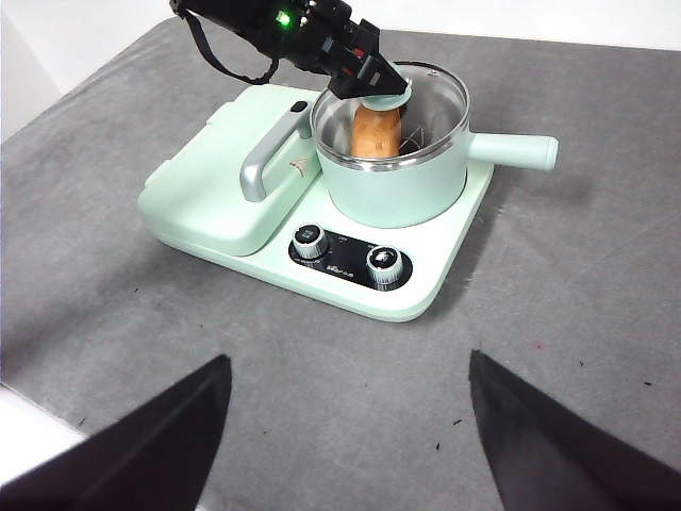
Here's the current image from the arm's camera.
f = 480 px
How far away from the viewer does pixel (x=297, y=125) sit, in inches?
About 20.7 inches.
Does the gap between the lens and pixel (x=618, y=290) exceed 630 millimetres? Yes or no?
No.
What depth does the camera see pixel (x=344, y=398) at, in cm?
About 44.5 centimetres.
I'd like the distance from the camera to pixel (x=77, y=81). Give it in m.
About 1.397 metres.
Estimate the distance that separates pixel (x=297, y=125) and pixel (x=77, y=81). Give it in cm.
About 119.4 centimetres.
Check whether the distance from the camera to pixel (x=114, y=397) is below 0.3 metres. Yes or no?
No.
